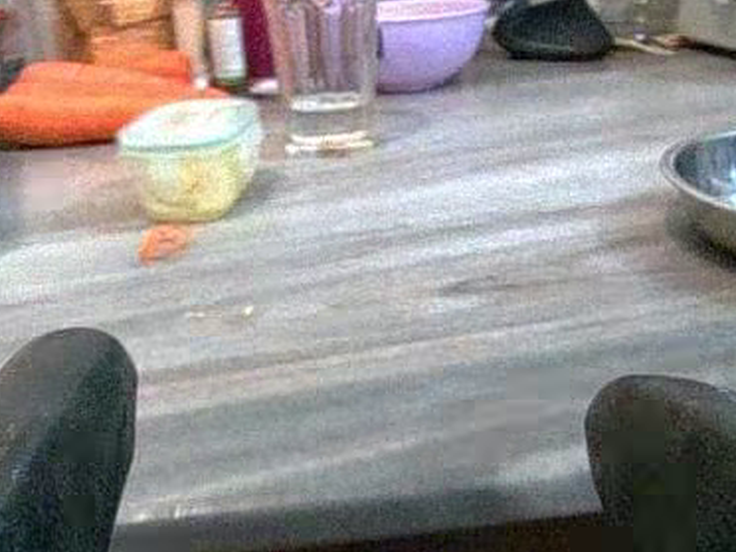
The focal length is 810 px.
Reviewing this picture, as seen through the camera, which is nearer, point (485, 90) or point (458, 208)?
point (458, 208)

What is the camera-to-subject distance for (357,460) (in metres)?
0.24

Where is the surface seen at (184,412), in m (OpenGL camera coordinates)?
(-0.063, -0.047, -0.268)

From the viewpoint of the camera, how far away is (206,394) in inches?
10.92

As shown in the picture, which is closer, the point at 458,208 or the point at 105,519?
the point at 105,519

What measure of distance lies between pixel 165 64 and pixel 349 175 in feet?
0.95

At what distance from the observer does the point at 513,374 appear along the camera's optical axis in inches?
11.00

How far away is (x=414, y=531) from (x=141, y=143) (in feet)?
0.86

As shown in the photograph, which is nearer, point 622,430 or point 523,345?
point 622,430

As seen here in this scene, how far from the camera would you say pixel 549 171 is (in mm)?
479

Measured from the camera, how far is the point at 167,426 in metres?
0.26

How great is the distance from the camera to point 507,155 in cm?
51.4

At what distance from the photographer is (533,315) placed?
0.32 meters

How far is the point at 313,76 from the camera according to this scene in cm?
51.0

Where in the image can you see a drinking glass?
(317, 0)

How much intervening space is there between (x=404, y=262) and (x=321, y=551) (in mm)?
174

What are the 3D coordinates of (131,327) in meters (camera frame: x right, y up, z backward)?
(-0.098, -0.021, -0.326)

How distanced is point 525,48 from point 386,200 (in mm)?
414
